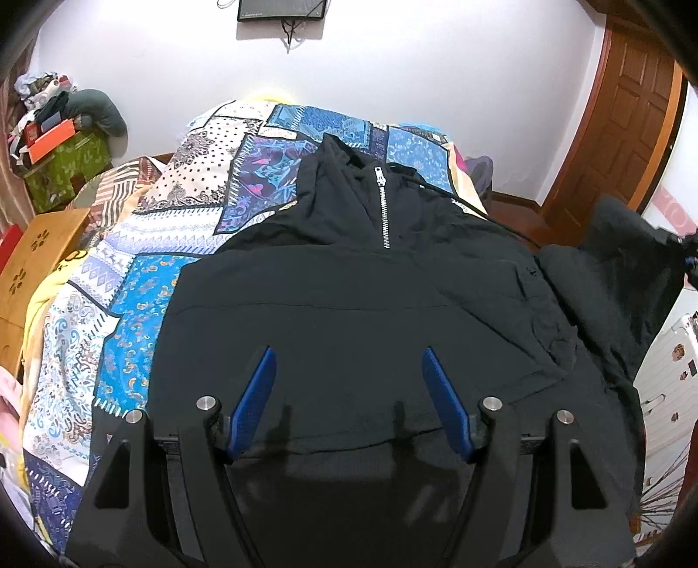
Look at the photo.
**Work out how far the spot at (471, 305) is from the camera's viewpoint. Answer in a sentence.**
I'd estimate 24cm.

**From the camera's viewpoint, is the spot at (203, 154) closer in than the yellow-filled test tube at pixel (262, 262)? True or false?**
There isn't a yellow-filled test tube in this view.

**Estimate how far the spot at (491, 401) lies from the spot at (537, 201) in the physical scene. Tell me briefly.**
Roughly 236cm in a straight line.

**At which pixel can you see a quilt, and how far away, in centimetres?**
(144, 297), 29cm

